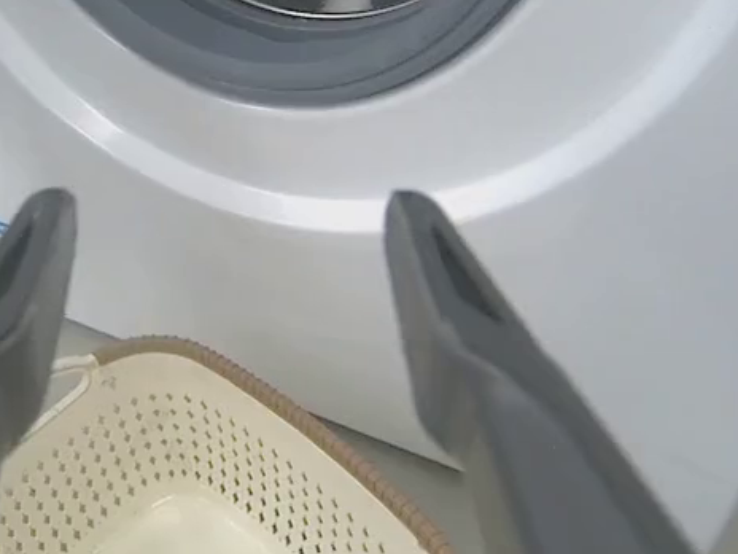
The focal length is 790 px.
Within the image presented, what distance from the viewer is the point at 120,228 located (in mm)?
574

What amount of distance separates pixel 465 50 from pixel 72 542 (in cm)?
44.5

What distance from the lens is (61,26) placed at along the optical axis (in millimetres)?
478

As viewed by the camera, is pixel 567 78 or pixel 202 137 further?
pixel 202 137

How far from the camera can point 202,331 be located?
2.050 feet

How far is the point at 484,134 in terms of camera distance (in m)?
0.416

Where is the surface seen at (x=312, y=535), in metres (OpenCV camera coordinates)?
(-0.041, 0.174, 0.558)

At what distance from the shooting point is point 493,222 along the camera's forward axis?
431 mm

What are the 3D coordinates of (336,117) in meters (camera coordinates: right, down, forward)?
(-0.018, -0.091, 0.446)

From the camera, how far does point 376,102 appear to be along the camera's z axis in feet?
1.411

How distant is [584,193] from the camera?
0.400 m

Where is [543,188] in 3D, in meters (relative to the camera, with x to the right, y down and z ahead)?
(0.084, -0.045, 0.407)

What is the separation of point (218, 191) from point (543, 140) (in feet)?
0.701

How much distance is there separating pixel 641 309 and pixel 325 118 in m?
0.193

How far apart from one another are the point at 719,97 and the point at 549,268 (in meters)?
0.128

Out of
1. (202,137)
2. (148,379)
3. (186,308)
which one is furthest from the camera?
(186,308)

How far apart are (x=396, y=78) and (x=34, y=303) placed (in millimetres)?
349

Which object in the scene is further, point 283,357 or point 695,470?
point 283,357

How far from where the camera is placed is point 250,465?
570 millimetres

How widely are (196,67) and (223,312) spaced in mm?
207

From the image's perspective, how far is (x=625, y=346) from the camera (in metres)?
0.462

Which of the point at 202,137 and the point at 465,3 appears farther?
the point at 202,137

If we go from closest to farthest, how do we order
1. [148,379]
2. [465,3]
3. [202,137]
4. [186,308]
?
[465,3]
[202,137]
[148,379]
[186,308]
